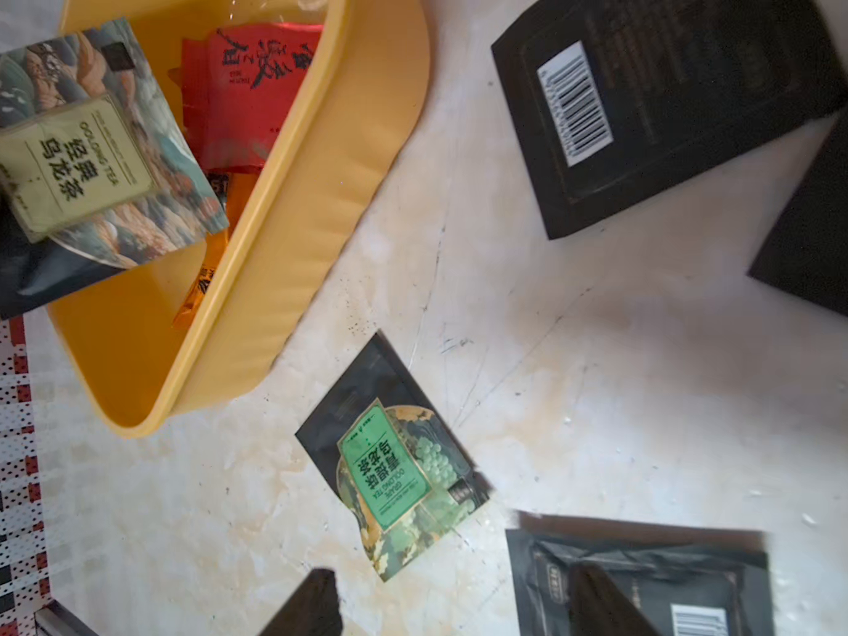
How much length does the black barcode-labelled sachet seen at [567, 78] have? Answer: 0.037 m
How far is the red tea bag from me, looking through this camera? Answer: 0.186 m
